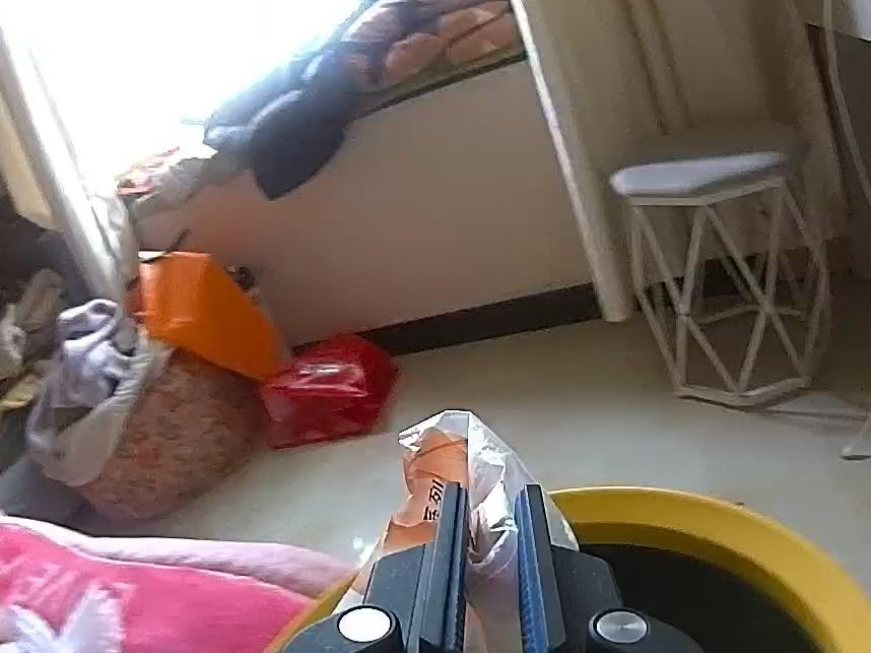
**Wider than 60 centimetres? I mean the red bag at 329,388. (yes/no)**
no

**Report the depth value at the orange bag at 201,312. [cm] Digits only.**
144.0

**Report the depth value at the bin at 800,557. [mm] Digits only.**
209

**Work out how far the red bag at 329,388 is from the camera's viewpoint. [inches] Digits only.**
58.5

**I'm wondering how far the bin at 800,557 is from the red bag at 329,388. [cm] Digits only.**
137.6

